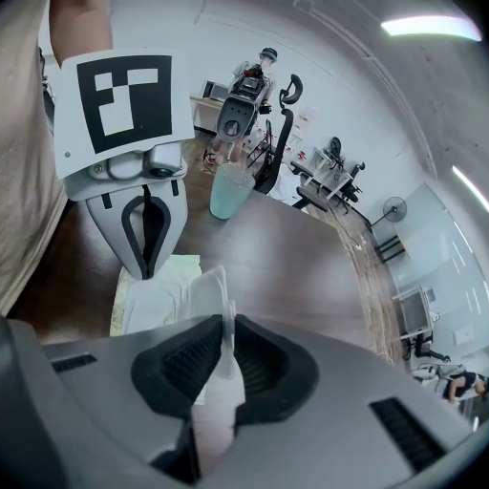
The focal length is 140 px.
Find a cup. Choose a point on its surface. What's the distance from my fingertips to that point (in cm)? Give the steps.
Where the fingertips would meet: at (217, 312), depth ≈ 10.7 cm
Cup: at (233, 185), depth ≈ 24.9 cm
Forward = object depth − fingertip depth = 24.9 − 10.7 = 14.2 cm
Right of the fingertips ≈ 1.9 cm
Down from the fingertips ≈ -16.1 cm
Straight-line distance = √(forward² + right² + down²) = √(14.2² + 1.9² + (-16.1)²) = 21.6 cm
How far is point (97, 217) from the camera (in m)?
0.10
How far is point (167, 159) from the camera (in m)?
0.10
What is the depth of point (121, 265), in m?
0.20
